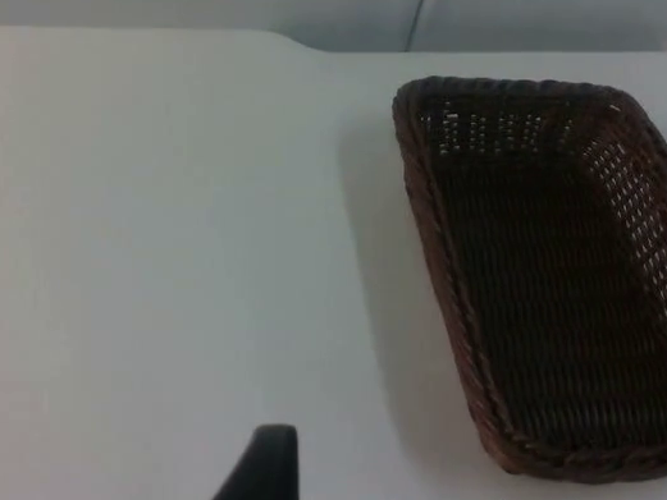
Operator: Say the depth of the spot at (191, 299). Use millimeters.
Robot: 484 millimeters
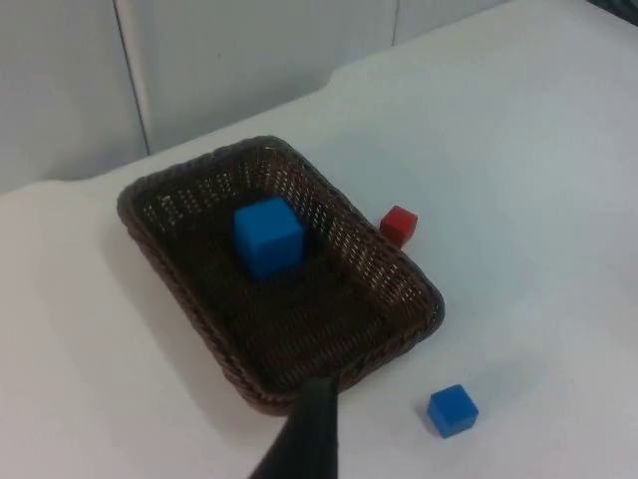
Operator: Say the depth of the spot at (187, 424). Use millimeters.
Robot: 510 millimeters
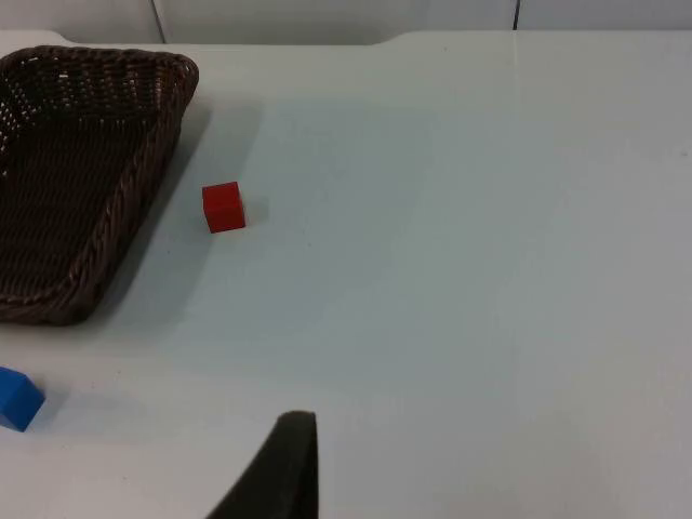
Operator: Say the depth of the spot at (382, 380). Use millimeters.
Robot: 454 millimeters
